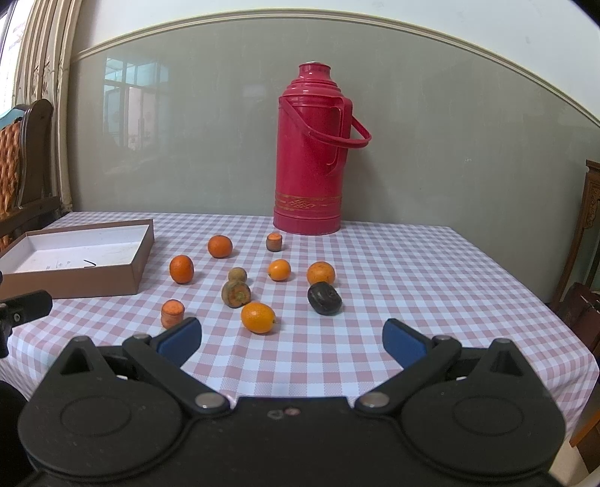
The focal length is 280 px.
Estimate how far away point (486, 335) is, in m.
0.28
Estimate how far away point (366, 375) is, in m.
0.24
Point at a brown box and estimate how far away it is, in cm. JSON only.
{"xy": [101, 259], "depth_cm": 41.9}
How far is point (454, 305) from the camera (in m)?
0.35
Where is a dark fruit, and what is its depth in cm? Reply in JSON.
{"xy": [323, 298], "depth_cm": 32.1}
